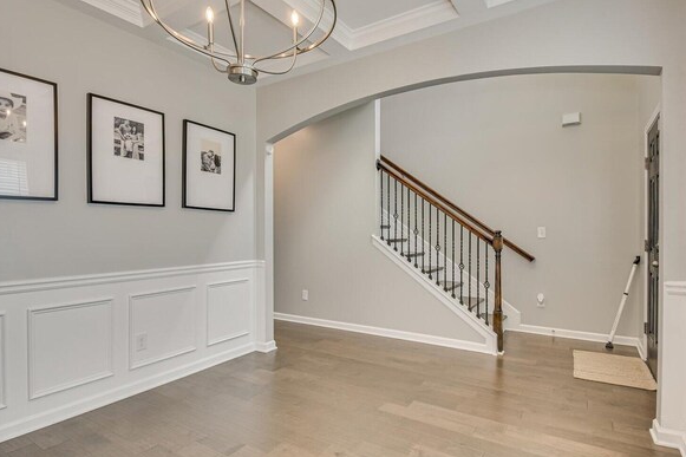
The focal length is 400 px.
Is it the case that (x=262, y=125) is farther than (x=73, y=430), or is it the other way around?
(x=262, y=125)

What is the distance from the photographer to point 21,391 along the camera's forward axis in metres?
2.33

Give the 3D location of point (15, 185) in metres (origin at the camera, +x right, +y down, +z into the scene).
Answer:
(-1.86, -0.24, 2.30)

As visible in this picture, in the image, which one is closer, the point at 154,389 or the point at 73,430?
the point at 73,430

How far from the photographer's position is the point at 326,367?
11.2 ft

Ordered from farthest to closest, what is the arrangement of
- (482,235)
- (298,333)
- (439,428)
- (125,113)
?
(298,333)
(482,235)
(125,113)
(439,428)

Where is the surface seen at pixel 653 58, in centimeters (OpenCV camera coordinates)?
(171, -93, 220)

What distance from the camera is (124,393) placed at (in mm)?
2813

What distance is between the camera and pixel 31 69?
93.9 inches

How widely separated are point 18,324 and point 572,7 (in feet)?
12.3

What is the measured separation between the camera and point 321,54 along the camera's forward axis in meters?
3.29

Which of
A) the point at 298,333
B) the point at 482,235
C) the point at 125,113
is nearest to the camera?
the point at 125,113

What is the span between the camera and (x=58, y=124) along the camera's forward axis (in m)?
2.49

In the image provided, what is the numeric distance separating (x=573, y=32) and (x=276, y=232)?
3.83 meters

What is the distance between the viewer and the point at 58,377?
8.15ft

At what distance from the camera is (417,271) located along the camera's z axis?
4.18 meters

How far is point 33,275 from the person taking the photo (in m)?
2.39

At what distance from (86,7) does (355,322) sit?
12.0 ft

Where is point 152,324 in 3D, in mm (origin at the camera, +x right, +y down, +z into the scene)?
(-1430, 721, 3038)

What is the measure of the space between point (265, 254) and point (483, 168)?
9.05 feet

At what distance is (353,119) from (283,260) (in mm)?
1959

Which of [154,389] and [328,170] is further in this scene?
[328,170]

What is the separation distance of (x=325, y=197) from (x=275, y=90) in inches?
58.3
